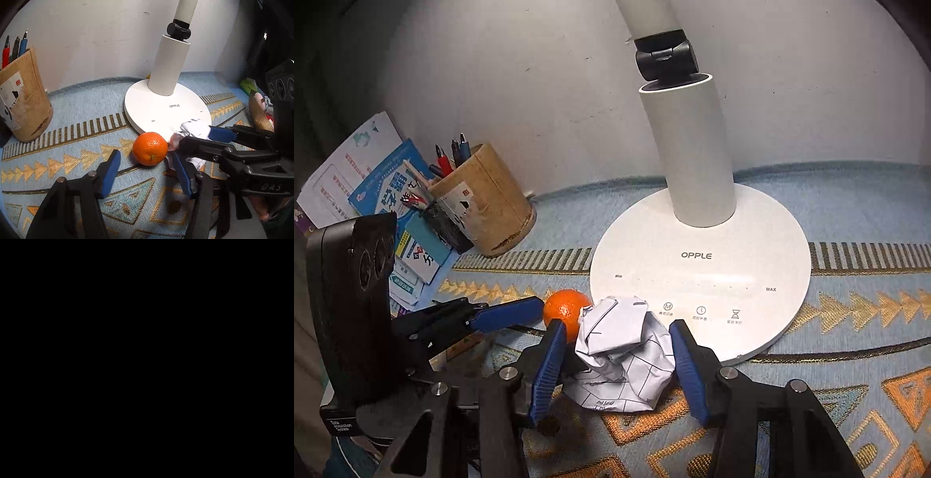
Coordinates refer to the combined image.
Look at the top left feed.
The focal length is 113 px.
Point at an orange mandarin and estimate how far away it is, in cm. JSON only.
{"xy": [150, 148], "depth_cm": 10.7}
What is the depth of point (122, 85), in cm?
21.6
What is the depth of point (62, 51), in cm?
11.8
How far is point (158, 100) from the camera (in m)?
0.183
